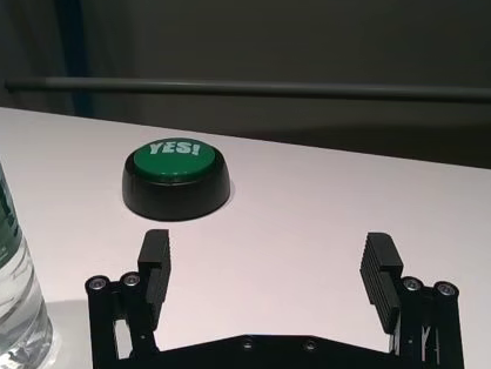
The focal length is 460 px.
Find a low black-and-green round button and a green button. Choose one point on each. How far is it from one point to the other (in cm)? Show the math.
Low black-and-green round button: at (175, 181), depth ≈ 34.0 cm
Green button: at (167, 159), depth ≈ 35.7 cm
Offset across the image ≈ 1.9 cm
Depth offset = 35.7 − 34.0 = 1.7 cm
Total distance = √(offset across the image² + depth offset²) = √(1.9² + 1.7²) = 2.5 cm
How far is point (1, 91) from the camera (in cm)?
75.9
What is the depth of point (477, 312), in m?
0.268
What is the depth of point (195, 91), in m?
0.812
